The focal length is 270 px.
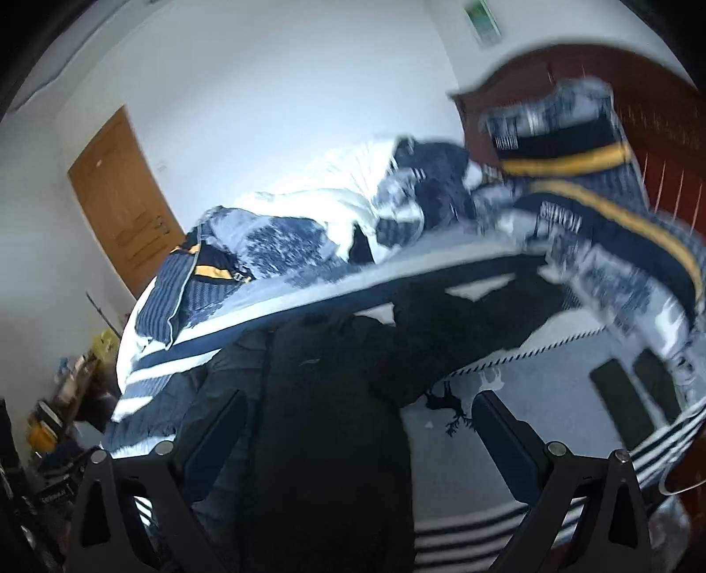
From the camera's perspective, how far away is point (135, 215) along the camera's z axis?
1667 mm

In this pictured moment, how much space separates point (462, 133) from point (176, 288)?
208.5 cm

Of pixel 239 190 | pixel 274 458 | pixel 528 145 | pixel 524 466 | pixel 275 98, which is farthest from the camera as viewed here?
pixel 239 190

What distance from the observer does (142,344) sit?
1.007 m

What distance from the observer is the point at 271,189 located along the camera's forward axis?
1036mm

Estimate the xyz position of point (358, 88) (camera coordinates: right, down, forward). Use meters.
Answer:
(0.002, -1.529, 1.396)

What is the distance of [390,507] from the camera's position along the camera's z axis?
0.924 feet

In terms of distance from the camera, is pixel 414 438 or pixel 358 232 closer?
pixel 414 438

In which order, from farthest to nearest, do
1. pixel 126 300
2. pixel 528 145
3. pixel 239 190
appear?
1. pixel 126 300
2. pixel 239 190
3. pixel 528 145

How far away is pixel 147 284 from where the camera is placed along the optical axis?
2.087m

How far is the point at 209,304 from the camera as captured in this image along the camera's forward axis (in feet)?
3.295

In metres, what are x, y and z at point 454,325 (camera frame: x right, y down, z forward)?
(0.151, 0.023, 0.407)

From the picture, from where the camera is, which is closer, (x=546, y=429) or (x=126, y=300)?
(x=546, y=429)

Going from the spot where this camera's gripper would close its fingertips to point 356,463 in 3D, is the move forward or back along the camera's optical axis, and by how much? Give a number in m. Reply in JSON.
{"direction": "forward", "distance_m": 0.213}

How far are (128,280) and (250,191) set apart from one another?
1.683m

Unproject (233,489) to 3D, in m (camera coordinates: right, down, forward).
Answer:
(-0.204, 0.294, 0.341)

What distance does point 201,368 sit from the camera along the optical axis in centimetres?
61.2

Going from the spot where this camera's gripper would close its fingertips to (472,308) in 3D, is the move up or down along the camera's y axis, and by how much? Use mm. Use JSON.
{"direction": "up", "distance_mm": 41}

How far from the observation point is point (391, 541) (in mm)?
243

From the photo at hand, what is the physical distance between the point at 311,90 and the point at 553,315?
1919 millimetres

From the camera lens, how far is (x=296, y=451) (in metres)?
0.379

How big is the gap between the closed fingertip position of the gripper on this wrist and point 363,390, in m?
0.310

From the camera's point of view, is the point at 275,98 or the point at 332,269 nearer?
the point at 332,269

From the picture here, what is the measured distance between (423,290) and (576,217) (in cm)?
47.5

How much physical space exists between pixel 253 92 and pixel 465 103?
4.803 feet

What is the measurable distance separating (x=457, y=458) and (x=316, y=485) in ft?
0.668

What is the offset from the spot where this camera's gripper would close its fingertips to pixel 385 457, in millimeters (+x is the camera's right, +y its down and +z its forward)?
(37, 167, 209)
